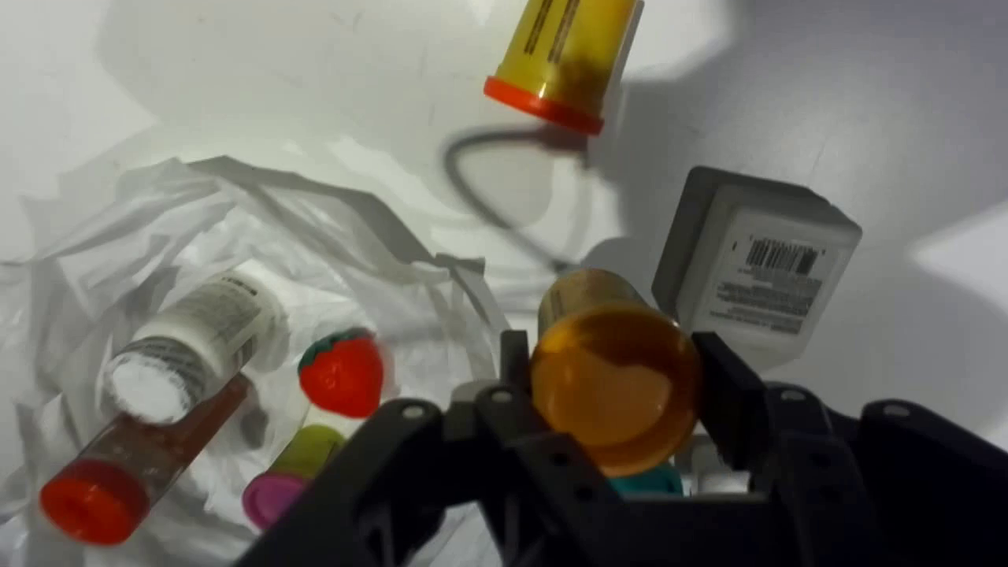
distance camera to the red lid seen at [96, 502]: 26.2 centimetres
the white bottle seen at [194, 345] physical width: 4.5 centimetres
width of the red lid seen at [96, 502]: 4.2 centimetres
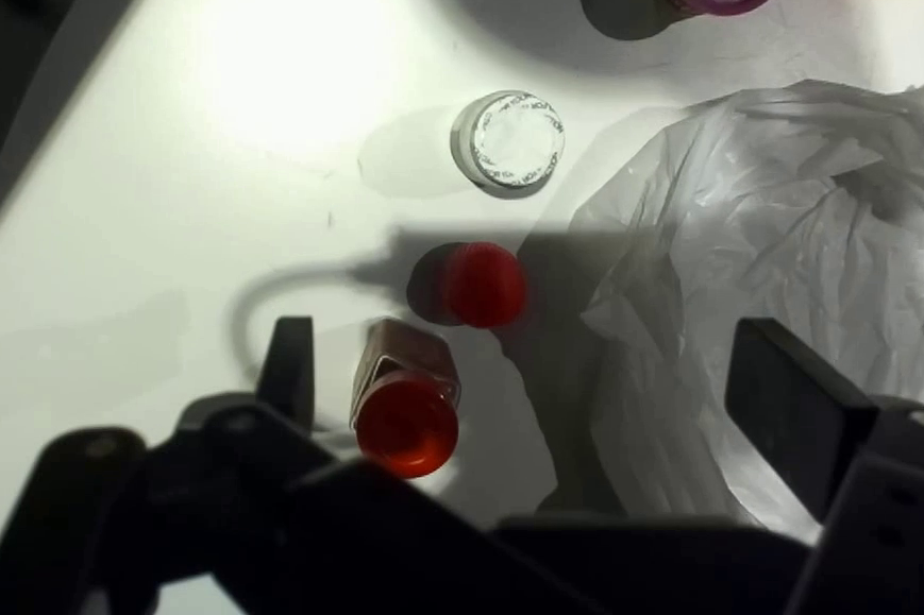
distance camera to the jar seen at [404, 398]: 33.3 centimetres
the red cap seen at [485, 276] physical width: 4.2 centimetres
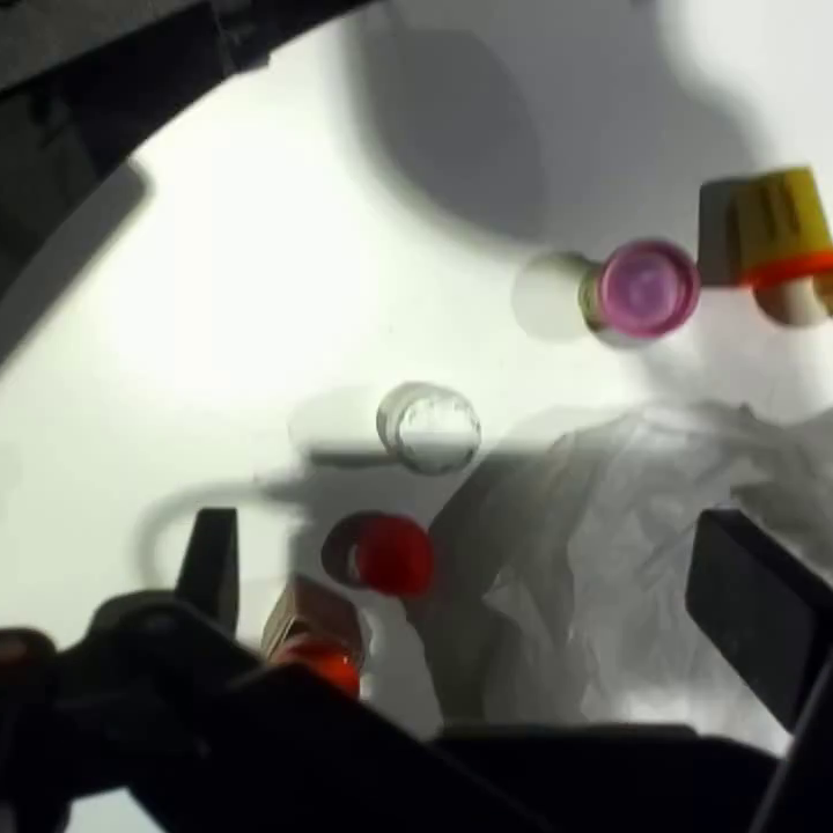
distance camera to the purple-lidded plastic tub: 42.8 centimetres
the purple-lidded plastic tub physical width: 5.4 centimetres
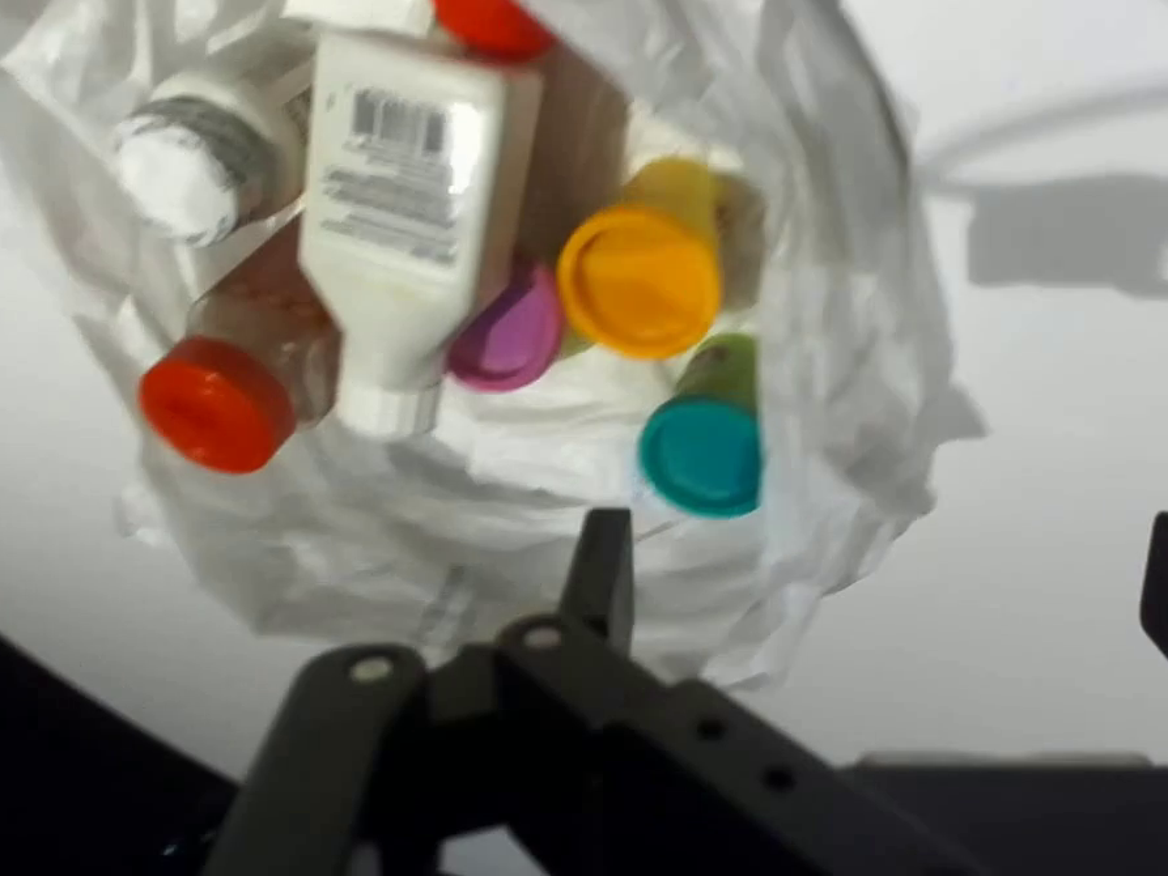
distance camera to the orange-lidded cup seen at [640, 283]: 29.6 centimetres
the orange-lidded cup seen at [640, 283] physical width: 4.9 centimetres
